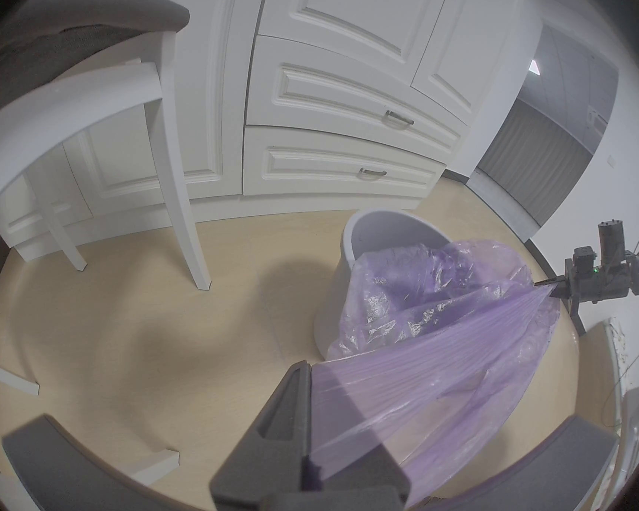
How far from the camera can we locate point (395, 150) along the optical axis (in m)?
0.55

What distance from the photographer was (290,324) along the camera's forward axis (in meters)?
0.37

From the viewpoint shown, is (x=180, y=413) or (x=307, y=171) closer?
(x=180, y=413)

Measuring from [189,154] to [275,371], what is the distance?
47.2cm

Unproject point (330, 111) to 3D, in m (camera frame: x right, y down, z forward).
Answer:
(0.028, -0.336, 0.391)

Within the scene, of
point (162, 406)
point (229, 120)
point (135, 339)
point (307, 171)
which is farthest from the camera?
point (307, 171)

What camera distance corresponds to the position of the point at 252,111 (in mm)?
328

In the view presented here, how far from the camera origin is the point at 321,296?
43.6 cm

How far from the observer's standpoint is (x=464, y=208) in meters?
1.26

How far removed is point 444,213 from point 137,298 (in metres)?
1.36

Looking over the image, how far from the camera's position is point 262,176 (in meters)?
0.46

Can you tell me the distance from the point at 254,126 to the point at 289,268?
334 mm

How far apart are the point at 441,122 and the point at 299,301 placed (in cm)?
71.9

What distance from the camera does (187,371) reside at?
0.828 ft

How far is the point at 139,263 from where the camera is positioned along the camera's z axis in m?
0.35

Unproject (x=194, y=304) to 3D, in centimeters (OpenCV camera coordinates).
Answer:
(-25.4, 9.7, 33.7)

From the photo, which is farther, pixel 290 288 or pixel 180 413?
pixel 290 288

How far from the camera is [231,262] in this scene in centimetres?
42.9

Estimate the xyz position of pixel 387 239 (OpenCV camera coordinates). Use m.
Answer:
(0.119, -0.028, 0.329)

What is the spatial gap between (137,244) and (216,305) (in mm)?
302

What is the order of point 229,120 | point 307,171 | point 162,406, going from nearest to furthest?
point 162,406 → point 229,120 → point 307,171

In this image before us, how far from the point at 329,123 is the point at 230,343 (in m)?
0.53

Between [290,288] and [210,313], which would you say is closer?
[210,313]
